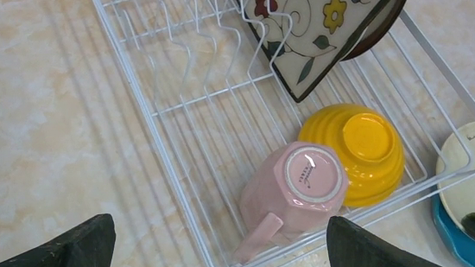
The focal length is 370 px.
Does the pink cup have to be pushed rightward to align with the gripper, assuming the gripper remains in place? Write 1 for yes and 0 for no.
0
If the robot picked up the pink cup and set it down at the dish rack at 223,115, would the object move farther from the camera or closer to the camera?
farther
